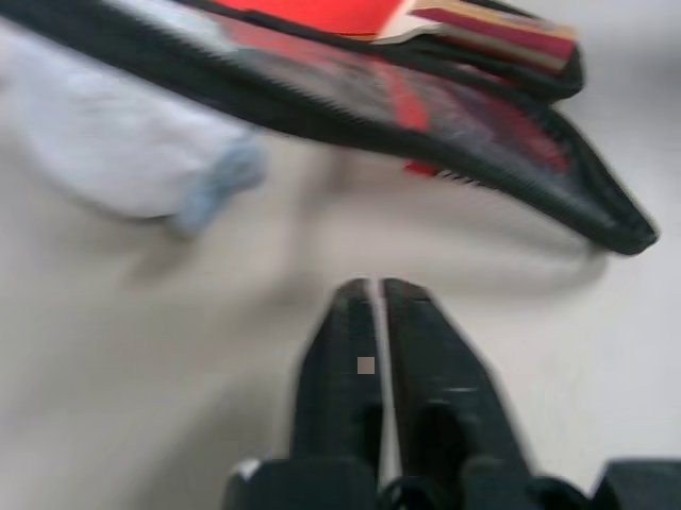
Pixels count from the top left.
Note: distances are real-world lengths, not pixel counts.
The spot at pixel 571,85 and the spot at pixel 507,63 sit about 3.6 cm from each other.
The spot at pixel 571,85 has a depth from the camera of 21.0 cm.
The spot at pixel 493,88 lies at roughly 19.1 cm from the camera.
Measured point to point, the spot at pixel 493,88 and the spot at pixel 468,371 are 16.3 cm apart.
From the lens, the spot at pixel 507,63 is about 20.6 cm away.
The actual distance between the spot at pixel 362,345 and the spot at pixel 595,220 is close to 12.1 cm.
